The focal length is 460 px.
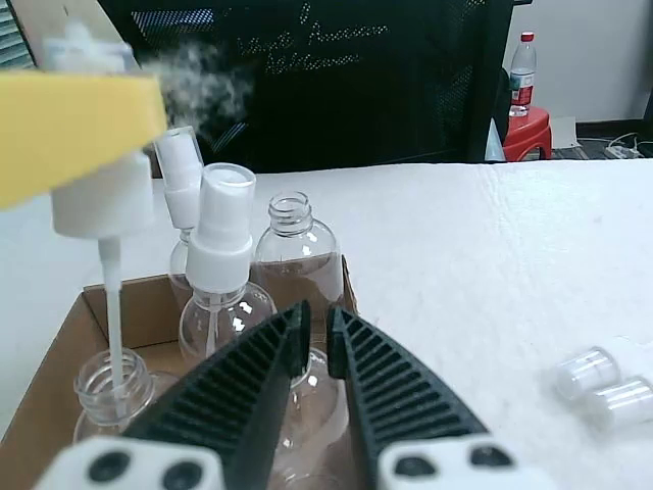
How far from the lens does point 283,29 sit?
56.3 cm

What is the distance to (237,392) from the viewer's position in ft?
0.319

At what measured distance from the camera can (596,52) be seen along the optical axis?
2013mm

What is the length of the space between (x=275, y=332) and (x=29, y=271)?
1.232 ft

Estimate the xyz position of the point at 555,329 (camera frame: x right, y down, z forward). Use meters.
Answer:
(0.142, 0.054, 0.299)

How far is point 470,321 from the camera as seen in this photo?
0.311 m

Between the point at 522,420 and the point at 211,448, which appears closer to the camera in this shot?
the point at 211,448

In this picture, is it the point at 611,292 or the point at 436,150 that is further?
the point at 436,150

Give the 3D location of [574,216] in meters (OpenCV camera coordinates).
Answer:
(0.206, -0.025, 0.396)

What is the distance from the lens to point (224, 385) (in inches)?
3.94

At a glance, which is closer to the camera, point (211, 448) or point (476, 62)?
point (211, 448)

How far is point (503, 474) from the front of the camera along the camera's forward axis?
73 millimetres

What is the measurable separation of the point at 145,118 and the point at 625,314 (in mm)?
320

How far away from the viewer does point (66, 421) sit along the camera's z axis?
0.803 feet

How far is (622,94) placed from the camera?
2109 mm

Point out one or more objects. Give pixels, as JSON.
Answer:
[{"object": "open clear plastic bottle", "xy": [110, 386]}]

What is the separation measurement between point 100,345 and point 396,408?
25.0 cm

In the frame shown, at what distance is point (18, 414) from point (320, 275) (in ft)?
0.514
